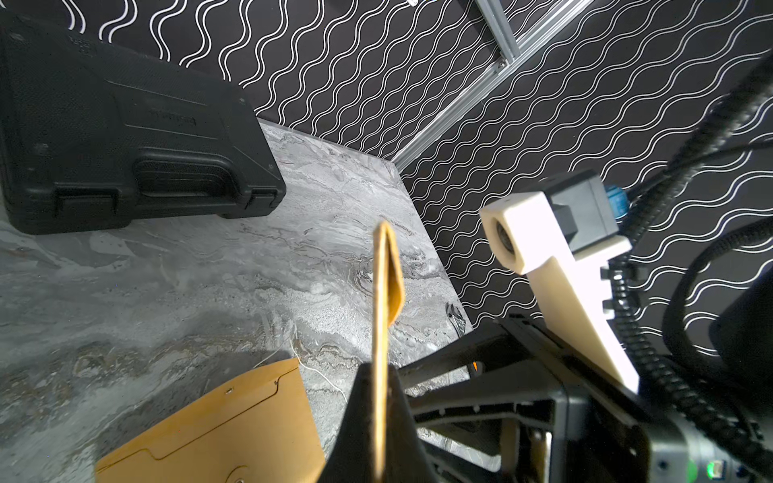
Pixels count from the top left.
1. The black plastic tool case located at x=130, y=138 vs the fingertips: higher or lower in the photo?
higher
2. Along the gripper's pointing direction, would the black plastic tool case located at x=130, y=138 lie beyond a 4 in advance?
yes
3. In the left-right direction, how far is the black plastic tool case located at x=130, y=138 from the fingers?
left 22.8 cm
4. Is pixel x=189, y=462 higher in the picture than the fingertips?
no
